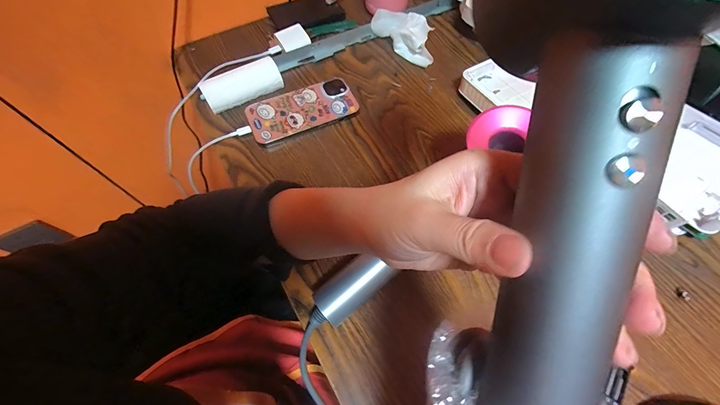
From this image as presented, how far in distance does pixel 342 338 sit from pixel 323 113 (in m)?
0.27

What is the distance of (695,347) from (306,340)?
37.0 centimetres

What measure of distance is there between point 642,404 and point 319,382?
1.057 ft

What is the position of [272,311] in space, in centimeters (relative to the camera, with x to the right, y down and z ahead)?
(-13.8, 17.2, 48.9)

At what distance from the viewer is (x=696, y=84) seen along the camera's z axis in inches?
14.37

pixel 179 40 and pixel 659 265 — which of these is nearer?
pixel 659 265

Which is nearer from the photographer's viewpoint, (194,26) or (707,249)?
(707,249)

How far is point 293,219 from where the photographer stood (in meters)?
0.21

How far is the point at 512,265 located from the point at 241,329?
43.5 centimetres

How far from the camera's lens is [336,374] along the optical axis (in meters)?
0.28

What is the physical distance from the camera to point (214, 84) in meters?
0.41

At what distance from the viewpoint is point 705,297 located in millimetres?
313

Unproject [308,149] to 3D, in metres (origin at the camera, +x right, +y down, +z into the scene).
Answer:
(-0.067, -0.069, 0.402)

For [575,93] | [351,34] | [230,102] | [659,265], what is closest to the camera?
[575,93]

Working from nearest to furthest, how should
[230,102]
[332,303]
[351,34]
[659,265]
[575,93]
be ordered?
[575,93], [332,303], [659,265], [230,102], [351,34]

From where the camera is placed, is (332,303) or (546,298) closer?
(546,298)

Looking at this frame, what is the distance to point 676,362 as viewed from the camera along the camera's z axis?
288mm

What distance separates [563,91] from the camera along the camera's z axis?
9.4cm

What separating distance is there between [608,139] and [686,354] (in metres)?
0.35

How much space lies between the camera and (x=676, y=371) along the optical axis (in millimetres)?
284

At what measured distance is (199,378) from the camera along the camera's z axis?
38.2cm

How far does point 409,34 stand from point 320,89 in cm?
15.2

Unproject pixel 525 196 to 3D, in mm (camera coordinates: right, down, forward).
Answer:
(57, -2, 107)
